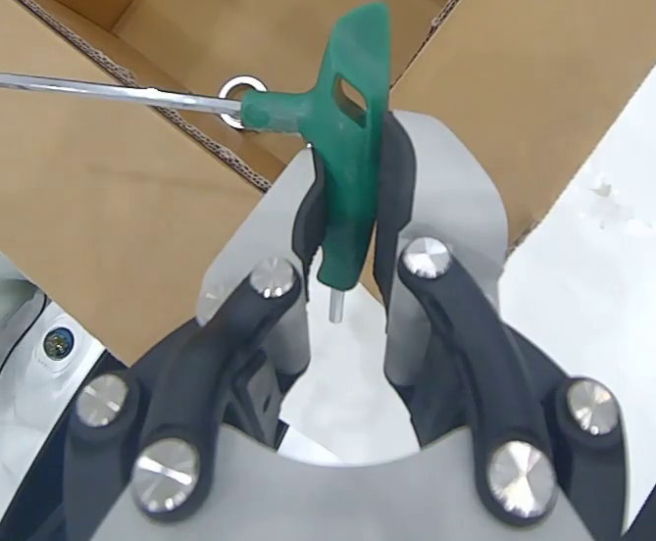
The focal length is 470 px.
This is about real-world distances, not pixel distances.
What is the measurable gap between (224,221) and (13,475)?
0.738 m

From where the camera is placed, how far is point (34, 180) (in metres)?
0.279

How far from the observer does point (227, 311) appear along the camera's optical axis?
0.085 metres

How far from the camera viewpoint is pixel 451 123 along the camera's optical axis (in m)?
0.223

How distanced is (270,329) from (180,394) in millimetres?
17

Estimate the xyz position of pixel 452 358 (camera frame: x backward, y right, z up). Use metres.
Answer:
(-0.078, 0.019, -0.014)

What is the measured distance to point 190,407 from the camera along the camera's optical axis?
74 mm

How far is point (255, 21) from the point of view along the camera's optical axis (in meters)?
0.414

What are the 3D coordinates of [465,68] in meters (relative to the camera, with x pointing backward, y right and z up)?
(-0.227, 0.070, 0.105)

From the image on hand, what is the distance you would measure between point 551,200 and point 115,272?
23.0cm

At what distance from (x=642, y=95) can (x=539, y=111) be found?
27.3cm

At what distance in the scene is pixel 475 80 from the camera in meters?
0.220

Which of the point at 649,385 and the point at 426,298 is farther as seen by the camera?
the point at 649,385

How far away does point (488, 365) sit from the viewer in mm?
73

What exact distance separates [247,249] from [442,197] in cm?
4.1

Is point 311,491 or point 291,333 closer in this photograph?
point 311,491

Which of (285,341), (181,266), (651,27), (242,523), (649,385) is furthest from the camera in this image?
(649,385)

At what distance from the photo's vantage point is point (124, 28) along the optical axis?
43.4cm

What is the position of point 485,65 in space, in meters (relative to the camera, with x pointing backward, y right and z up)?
(-0.218, 0.079, 0.102)

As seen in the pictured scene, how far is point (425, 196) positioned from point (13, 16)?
33.8cm

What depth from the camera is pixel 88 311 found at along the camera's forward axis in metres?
0.274

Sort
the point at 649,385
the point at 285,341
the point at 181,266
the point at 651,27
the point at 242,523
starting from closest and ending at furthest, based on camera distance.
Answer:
the point at 242,523
the point at 285,341
the point at 651,27
the point at 181,266
the point at 649,385

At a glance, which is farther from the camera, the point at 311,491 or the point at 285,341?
the point at 285,341
